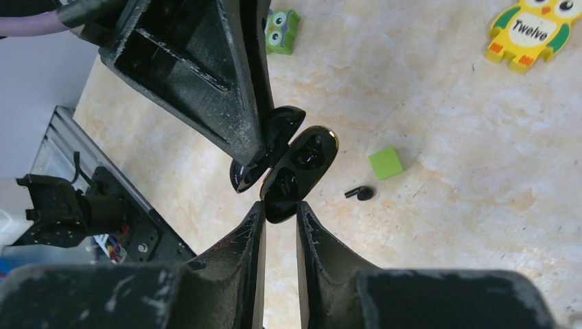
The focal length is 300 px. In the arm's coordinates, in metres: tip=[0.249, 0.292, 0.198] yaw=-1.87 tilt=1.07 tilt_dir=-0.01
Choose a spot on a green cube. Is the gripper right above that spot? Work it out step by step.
Green cube: at (384, 160)
Going straight down, the gripper lands at: (366, 206)
Gap right in the picture ≈ 0.024 m
Gap up in the picture ≈ 0.043 m
Picture right, in the arm's axes = (cos(yaw), sin(yaw)) = (cos(-1.87), sin(-1.87)) = (-0.295, -0.956)
Picture up, in the arm's axes = (-sin(yaw), cos(yaw)) = (0.956, -0.295)
Move = gap right × picture right + gap up × picture up = 0.024 × (-0.295, -0.956) + 0.043 × (0.956, -0.295) = (0.034, -0.036) m
Target = tip + move = (0.249, 0.292) + (0.034, -0.036) = (0.283, 0.256) m
Distance to move = √(0.034² + (-0.036)²) = 0.050 m
Lined up (within 0.02 m)? 0.050 ≥ 0.02, so no
